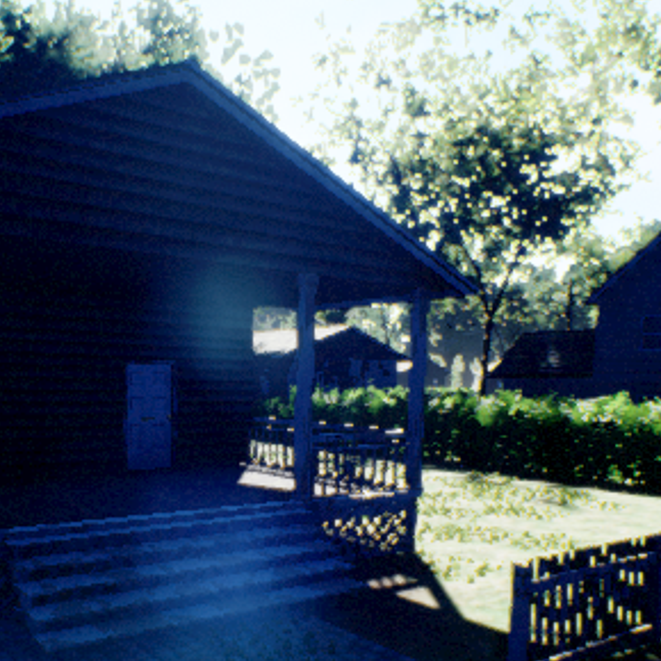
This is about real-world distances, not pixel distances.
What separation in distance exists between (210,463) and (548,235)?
40.4 metres

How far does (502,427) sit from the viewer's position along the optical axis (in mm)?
25409

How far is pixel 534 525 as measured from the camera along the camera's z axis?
50.7ft

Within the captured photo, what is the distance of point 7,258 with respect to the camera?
9663 mm

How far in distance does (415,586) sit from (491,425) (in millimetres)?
16268

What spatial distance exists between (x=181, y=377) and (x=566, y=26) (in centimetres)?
1354

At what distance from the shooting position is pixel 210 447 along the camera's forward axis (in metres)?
15.6

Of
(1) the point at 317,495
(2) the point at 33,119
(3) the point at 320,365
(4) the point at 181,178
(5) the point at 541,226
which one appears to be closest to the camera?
(2) the point at 33,119

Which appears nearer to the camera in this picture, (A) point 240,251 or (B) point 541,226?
(A) point 240,251

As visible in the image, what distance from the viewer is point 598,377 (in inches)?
1437

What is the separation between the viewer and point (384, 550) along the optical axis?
12.1 m

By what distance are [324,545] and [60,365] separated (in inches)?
258

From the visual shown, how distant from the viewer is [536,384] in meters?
38.8

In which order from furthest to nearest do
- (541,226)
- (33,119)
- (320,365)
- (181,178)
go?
(541,226)
(320,365)
(181,178)
(33,119)

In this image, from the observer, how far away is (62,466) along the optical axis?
13318 mm

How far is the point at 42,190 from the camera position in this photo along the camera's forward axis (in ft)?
27.6

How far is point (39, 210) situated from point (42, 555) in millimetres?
4113

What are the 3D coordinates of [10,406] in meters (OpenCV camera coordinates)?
(-5.94, 1.42, 12.72)

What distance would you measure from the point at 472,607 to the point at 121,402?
26.4 ft

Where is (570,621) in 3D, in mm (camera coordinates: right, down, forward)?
(2325, 2896, 7258)

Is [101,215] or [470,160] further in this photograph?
[470,160]

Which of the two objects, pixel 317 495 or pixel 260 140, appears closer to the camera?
pixel 260 140

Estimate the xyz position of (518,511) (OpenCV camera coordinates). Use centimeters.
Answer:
(416, 421, 1692)
